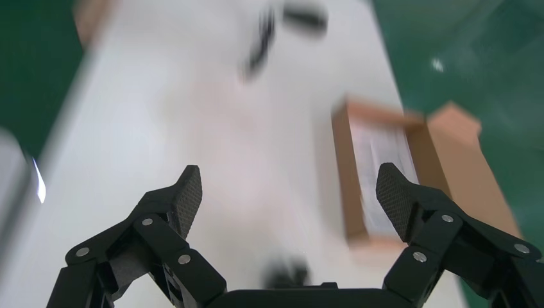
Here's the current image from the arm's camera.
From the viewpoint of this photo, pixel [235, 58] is 461 mm away.
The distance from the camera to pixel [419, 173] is 502 mm.
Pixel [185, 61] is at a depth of 418 mm.
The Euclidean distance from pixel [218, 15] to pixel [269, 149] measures 266 mm.
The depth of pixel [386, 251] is 411 mm.
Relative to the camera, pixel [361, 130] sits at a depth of 496 mm.
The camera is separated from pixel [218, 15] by 488 mm.
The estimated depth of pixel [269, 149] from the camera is 411 mm.
